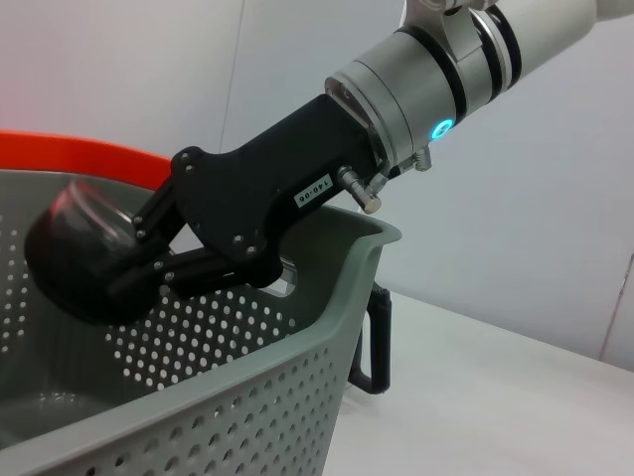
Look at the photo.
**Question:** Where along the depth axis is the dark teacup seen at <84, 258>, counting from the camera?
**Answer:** 299 mm

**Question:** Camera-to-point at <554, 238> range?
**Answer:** 853 mm

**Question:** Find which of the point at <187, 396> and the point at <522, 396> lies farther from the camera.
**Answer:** the point at <522, 396>

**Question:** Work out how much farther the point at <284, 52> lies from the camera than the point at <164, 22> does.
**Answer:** 118 mm

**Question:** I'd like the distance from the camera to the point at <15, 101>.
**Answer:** 557 mm

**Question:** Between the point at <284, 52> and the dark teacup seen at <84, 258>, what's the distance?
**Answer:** 559 mm

